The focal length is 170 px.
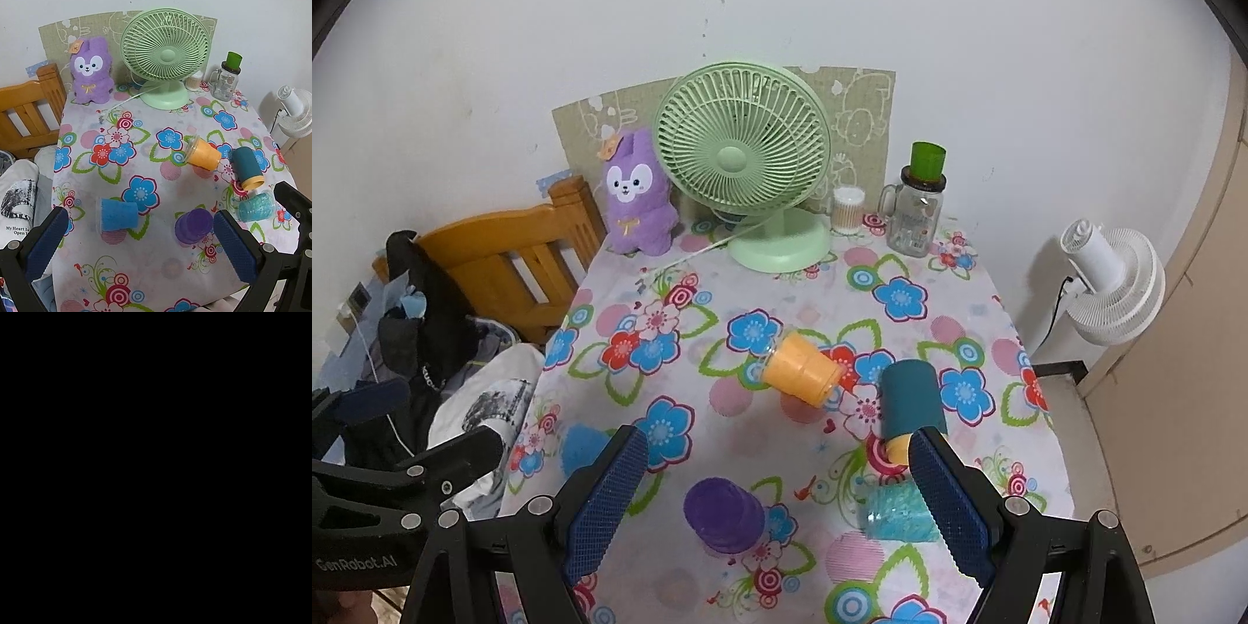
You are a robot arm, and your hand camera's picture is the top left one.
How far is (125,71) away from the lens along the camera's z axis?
0.581m

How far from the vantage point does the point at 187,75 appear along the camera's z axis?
430mm

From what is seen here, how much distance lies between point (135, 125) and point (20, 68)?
0.481 meters

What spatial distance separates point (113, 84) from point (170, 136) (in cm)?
25.7

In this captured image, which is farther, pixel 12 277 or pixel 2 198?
pixel 2 198

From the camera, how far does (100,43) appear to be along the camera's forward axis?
43.3 cm

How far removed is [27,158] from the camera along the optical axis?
751mm

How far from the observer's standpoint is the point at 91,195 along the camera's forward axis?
37.7 cm

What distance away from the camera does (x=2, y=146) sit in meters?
0.633

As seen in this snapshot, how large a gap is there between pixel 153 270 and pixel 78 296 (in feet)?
0.562

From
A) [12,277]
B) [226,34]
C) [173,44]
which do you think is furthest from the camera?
[226,34]

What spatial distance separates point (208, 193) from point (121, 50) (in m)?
0.403

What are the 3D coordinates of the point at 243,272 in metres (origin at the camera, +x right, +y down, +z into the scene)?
(0.046, 0.058, 0.066)

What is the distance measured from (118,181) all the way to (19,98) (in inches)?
20.07

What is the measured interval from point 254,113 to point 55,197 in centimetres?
72.3

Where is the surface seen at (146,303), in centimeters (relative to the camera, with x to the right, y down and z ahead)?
(-1.0, 29.6, 25.8)

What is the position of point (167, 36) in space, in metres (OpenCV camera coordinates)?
(0.030, -0.256, 0.311)

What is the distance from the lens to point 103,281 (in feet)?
0.901

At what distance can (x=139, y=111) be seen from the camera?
53.8 cm

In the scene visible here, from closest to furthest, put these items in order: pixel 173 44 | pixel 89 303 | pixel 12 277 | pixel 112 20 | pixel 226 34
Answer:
pixel 12 277
pixel 89 303
pixel 173 44
pixel 112 20
pixel 226 34

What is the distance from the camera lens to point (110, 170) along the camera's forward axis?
41.9cm

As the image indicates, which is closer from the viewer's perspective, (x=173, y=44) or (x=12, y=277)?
(x=12, y=277)

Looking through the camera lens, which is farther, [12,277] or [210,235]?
[210,235]
